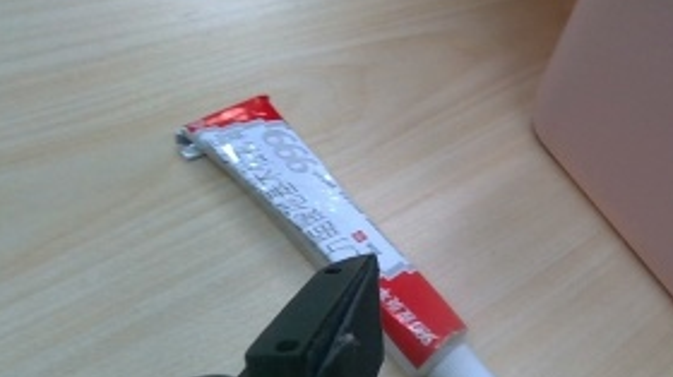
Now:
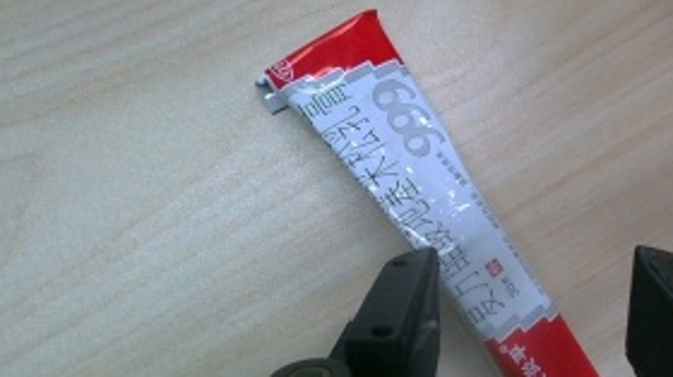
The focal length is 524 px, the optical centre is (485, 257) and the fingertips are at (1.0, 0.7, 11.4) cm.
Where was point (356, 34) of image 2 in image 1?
[252, 106]
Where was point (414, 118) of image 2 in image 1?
[295, 153]
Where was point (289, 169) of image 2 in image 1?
[197, 196]
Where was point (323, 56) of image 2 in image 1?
[227, 117]
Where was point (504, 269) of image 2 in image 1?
[368, 238]
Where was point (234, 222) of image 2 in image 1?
[147, 233]
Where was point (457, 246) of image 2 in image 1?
[329, 222]
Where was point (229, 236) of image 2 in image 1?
[141, 244]
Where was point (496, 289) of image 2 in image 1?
[361, 250]
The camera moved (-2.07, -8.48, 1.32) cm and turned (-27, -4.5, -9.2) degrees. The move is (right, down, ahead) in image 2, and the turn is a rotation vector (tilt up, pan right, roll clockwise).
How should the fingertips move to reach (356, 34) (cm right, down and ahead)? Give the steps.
Same point in image 1: (252, 106)
Lens distortion: small
With the camera's turn undone = (252, 106) rotated by (27, 4.5, 9.2) degrees = (291, -268)
Parallax in y = -268 - 34 = -302 px
Pixels from centre = -268 - 257 = -525 px
Depth = (focal length * move down - pixels from centre * move ahead) / parallax = (524 * (-8.48) - (-525) * 1.32) / (-302) = (-4443.52 - (-693)) / (-302) = -3750.52 / (-302) = 12.4 cm
Right of the camera = (x - centre x) * depth / focal length = (356 - 485) * 12.4 / 524 = -3.1 cm
Down from the camera = (y - centre y) * depth / focal length = (34 - 257) * 12.4 / 524 = -5.3 cm
Offset = (right, down, depth) - fingertips = (-3.1, -5.3, 12.4) - (1.0, 0.7, 11.4) = (-4.1, -6.0, 1.0) cm
Between the fingers? no
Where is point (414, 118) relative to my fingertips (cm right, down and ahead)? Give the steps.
Same point in image 1: (295, 153)
Lens distortion: small
With the camera's turn undone = (295, 153) rotated by (27, 4.5, 9.2) degrees = (344, -184)
Parallax in y = -184 - 118 = -302 px
Pixels from centre = -184 - 257 = -441 px
Depth = (focal length * move down - pixels from centre * move ahead) / parallax = (524 * (-8.48) - (-441) * 1.32) / (-302) = (-4443.52 - (-582.12)) / (-302) = -3861.4 / (-302) = 12.8 cm
Right of the camera = (x - centre x) * depth / focal length = (414 - 485) * 12.8 / 524 = -1.7 cm
Down from the camera = (y - centre y) * depth / focal length = (118 - 257) * 12.8 / 524 = -3.4 cm
Offset = (right, down, depth) - fingertips = (-1.7, -3.4, 12.8) - (1.0, 0.7, 11.4) = (-2.7, -4.1, 1.4) cm
Between the fingers? no
